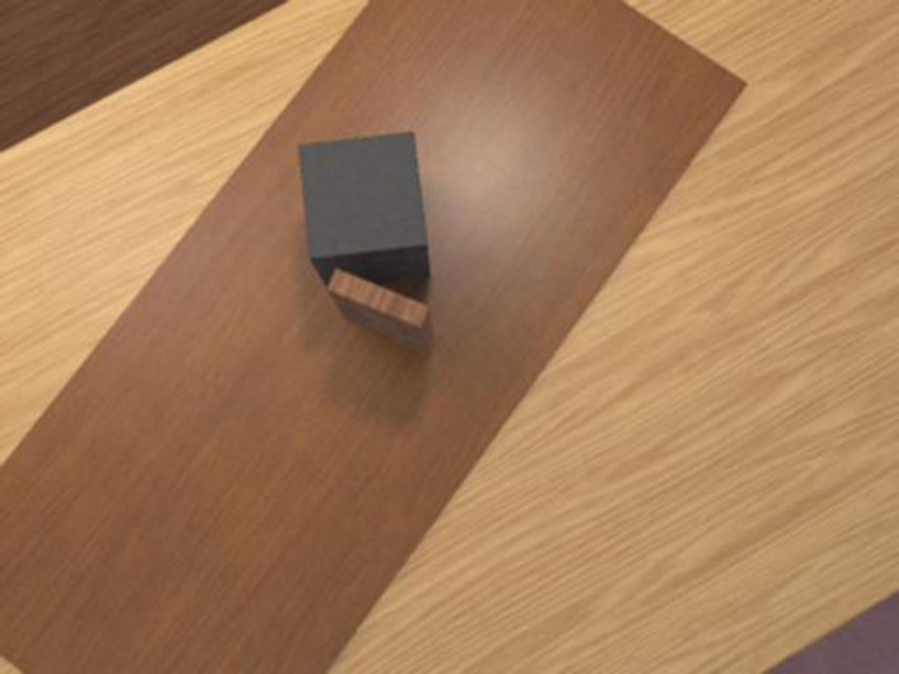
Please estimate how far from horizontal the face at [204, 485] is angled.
Approx. 0 deg.
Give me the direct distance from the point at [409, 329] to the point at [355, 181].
Approx. 0.106 meters.
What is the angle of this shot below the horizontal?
Approx. 81 deg.
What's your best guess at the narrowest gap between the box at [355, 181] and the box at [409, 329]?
Approx. 0.012 meters.
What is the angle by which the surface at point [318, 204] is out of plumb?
Approx. 90 deg.
